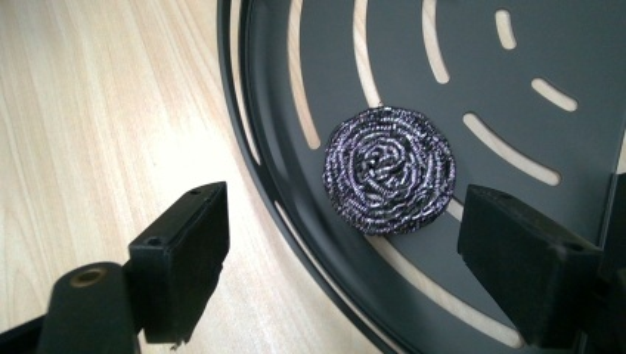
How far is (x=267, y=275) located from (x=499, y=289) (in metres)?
0.12

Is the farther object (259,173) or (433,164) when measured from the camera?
(259,173)

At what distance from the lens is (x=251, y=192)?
0.18 meters

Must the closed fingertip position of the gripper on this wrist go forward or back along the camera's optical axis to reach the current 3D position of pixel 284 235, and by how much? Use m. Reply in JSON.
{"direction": "forward", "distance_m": 0.057}

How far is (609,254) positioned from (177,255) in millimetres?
180

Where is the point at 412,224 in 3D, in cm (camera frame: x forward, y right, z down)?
(13.2, 4.2, 1.9)

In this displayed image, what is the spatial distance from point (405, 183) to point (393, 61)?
0.09 metres

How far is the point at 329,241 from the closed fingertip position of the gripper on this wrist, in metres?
0.06

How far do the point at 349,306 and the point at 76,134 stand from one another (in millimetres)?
201

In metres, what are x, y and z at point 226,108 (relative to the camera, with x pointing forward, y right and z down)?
(0.193, -0.051, -0.042)

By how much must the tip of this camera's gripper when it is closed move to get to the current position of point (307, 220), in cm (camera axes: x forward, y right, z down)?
(5.9, -1.1, 1.5)

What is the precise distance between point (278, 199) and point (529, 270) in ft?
0.41

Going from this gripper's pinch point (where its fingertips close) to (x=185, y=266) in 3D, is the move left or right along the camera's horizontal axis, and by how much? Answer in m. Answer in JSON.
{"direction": "left", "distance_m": 0.037}

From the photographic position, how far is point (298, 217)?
0.565ft

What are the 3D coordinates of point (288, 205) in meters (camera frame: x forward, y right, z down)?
(0.174, -0.012, 0.015)

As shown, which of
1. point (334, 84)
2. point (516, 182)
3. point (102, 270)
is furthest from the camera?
point (334, 84)

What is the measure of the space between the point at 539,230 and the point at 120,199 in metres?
0.21

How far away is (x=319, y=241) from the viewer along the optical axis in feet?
0.55

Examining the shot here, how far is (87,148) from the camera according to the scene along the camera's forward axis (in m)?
0.20

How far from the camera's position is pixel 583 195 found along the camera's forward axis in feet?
0.51

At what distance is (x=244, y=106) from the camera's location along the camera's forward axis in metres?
0.19

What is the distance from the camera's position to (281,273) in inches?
6.72

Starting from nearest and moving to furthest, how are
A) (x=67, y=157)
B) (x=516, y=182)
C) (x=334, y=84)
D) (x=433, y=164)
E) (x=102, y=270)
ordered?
1. (x=102, y=270)
2. (x=433, y=164)
3. (x=516, y=182)
4. (x=334, y=84)
5. (x=67, y=157)

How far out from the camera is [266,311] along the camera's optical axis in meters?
0.17

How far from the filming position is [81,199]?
197 mm

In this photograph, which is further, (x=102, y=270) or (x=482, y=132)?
(x=482, y=132)

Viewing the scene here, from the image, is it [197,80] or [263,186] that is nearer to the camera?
[263,186]
